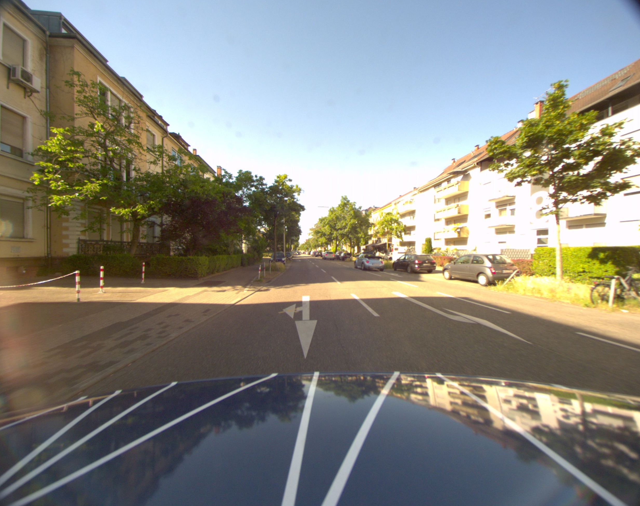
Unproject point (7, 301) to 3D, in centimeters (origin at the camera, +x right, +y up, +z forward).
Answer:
(-966, -151, 719)

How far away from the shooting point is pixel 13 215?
1045 centimetres

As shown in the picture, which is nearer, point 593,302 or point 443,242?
point 593,302

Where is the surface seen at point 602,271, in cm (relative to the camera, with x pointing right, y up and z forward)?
(1190, -76, 1016)

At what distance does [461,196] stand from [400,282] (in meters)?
23.3

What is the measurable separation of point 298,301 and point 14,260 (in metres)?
13.0

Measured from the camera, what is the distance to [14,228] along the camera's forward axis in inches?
412

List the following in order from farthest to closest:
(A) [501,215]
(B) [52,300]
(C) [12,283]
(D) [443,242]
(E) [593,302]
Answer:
1. (D) [443,242]
2. (A) [501,215]
3. (C) [12,283]
4. (B) [52,300]
5. (E) [593,302]

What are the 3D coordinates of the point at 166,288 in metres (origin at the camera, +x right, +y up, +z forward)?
(-6.66, -1.53, 10.18)

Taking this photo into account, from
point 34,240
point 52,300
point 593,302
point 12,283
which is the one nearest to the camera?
point 593,302

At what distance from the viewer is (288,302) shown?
8.11 meters

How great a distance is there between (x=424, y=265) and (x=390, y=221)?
760 cm

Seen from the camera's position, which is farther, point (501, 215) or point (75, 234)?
point (501, 215)

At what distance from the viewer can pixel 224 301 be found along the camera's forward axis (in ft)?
27.0

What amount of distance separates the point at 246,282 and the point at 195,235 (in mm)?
3473

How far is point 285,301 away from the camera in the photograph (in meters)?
8.20

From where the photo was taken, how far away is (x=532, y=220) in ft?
69.4

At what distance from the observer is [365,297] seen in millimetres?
8597

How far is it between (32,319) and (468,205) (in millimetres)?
34551

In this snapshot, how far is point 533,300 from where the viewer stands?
8.44 meters

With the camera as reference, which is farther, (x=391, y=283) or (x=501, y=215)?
(x=501, y=215)

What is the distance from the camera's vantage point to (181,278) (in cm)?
1196

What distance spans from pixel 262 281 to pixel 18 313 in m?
8.62
